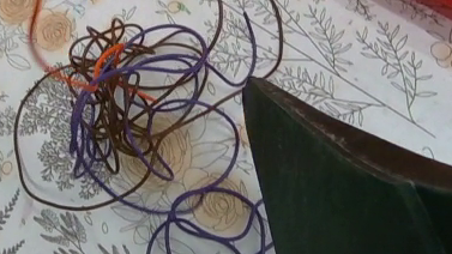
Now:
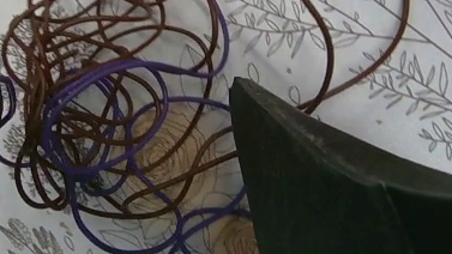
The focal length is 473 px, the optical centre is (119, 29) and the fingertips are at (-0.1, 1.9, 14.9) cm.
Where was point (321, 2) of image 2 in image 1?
[249, 43]
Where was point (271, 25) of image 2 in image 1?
[220, 58]
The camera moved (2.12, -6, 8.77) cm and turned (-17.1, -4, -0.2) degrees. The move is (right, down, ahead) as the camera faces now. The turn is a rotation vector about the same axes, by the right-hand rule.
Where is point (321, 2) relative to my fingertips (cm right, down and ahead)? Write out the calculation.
In image 1: (249, 43)
Lens distortion: small
Corrected for the turn = (249, 43) rotated by (17.1, 4, 0.2) degrees = (291, -102)
Parallax in y = -102 - 2 = -104 px
Pixels from centre = -102 - 29 = -131 px
Depth = (focal length * move down - pixels from centre * move ahead) / parallax = (473 * (-6) - (-131) * 8.77) / (-104) = (-2838 - (-1148.87)) / (-104) = -1689.13 / (-104) = 16.2 cm
Right of the camera = (x - centre x) * depth / focal length = (321 - 119) * 16.2 / 473 = 6.9 cm
Down from the camera = (y - centre y) * depth / focal length = (2 - 29) * 16.2 / 473 = -0.9 cm
From the fingertips = (right, down, depth) - fingertips = (6.9, -0.9, 16.2) - (-0.1, 1.9, 14.9) = (7.0, -2.8, 1.3) cm
Would closing now pinch that exact spot? no
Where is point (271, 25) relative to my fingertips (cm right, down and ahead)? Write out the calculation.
In image 1: (220, 58)
Lens distortion: small
Corrected for the turn = (220, 58) rotated by (17.1, 4, 0.2) degrees = (259, -86)
Parallax in y = -86 - 25 = -111 px
Pixels from centre = -86 - 29 = -115 px
Depth = (focal length * move down - pixels from centre * move ahead) / parallax = (473 * (-6) - (-115) * 8.77) / (-111) = (-2838 - (-1008.55)) / (-111) = -1829.45 / (-111) = 16.5 cm
Right of the camera = (x - centre x) * depth / focal length = (271 - 119) * 16.5 / 473 = 5.3 cm
Down from the camera = (y - centre y) * depth / focal length = (25 - 29) * 16.5 / 473 = -0.1 cm
From the fingertips = (right, down, depth) - fingertips = (5.3, -0.1, 16.5) - (-0.1, 1.9, 14.9) = (5.4, -2.0, 1.6) cm
Would closing now pinch that exact spot? no
